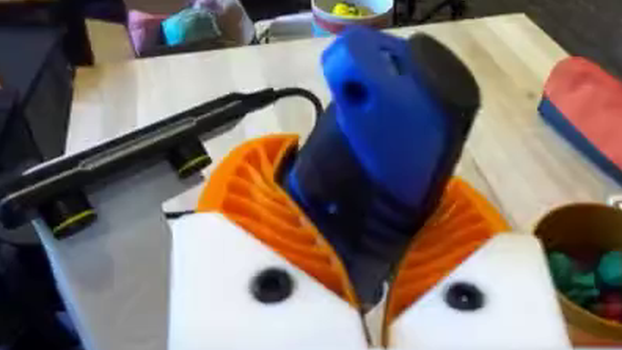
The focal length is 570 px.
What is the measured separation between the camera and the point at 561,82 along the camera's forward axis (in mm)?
752

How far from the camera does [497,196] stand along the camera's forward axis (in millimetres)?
678

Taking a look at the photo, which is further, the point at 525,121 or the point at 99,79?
the point at 99,79

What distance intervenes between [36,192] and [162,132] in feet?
0.202

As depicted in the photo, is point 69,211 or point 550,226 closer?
point 69,211

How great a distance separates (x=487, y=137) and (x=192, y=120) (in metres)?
0.545

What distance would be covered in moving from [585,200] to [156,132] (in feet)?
1.823

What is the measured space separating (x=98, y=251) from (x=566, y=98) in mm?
655

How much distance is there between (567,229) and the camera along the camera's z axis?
21.30 inches

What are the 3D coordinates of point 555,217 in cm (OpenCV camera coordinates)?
(23.0, 4.0, 52.6)

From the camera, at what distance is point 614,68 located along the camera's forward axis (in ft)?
8.484

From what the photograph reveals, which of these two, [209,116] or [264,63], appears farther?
[264,63]

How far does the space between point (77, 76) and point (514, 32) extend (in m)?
0.714

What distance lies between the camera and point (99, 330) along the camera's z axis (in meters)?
0.289

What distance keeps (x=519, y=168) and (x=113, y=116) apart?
543 millimetres

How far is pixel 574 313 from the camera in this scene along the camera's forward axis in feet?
1.496

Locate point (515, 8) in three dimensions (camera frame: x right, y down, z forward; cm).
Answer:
(113.1, -92.0, 303.1)

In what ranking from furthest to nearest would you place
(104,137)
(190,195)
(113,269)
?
(104,137), (190,195), (113,269)

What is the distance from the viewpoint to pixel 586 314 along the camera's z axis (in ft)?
1.469

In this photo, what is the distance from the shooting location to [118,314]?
294 millimetres

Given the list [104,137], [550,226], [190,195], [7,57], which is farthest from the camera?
[7,57]

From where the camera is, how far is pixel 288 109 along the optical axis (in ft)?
2.644

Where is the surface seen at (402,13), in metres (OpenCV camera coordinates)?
(0.365, -0.644, 2.226)
